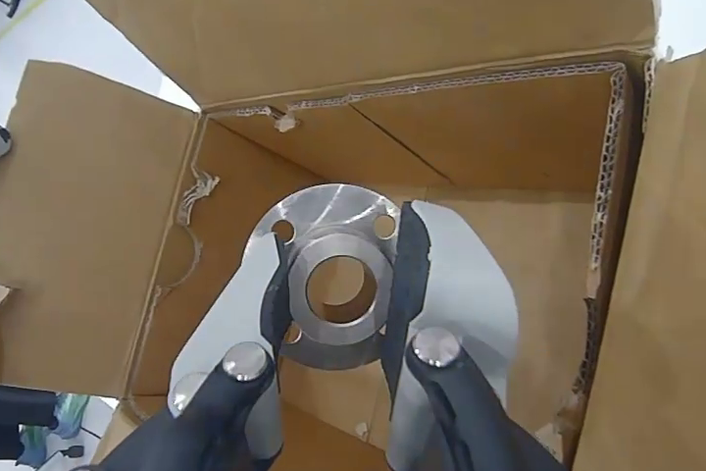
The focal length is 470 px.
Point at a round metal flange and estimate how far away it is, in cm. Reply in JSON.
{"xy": [327, 221], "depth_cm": 12.9}
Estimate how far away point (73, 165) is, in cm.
32.5
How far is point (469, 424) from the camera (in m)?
0.074
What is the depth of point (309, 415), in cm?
41.4
